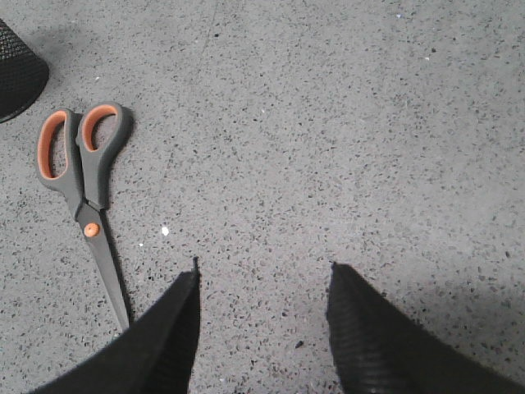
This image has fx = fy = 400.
- Does aligning the hand with the scissors at (84, 176) involve moving right?
= no
- Advance the TCP 30cm along its approach direction: would it remain short of the scissors at (84, 176)?
= no
